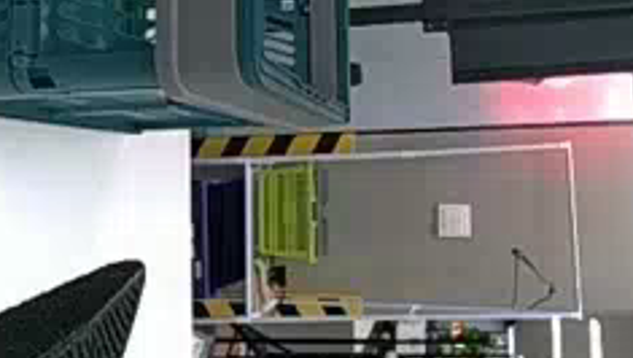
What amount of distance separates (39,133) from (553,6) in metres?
1.323

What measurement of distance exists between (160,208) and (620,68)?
4.500 ft

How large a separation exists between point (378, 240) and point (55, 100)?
1952mm

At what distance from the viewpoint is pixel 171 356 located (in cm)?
70.4

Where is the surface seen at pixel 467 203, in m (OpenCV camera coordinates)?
(0.587, 0.092, 2.242)

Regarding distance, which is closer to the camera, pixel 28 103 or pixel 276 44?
pixel 28 103

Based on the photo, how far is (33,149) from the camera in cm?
49.0

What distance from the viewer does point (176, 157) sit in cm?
71.5

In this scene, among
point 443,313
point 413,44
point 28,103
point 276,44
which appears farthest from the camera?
point 413,44

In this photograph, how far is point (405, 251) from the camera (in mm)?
2295

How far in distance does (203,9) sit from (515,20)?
1.361 m

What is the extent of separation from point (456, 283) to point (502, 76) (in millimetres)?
951

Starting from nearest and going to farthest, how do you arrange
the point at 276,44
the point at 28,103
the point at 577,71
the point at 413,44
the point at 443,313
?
the point at 28,103
the point at 276,44
the point at 577,71
the point at 443,313
the point at 413,44

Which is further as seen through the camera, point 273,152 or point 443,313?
point 273,152

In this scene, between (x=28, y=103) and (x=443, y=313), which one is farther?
(x=443, y=313)

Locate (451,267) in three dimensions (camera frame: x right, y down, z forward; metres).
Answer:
(0.522, 0.339, 2.254)

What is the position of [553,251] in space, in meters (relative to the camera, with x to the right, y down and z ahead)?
(0.897, 0.275, 2.168)

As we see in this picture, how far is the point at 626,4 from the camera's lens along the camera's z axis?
4.569ft

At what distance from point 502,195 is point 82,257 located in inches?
74.94

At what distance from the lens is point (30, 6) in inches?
13.00

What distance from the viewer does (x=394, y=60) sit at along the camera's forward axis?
232.6cm

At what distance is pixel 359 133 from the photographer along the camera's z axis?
236.0 centimetres

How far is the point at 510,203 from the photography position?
2.205 m
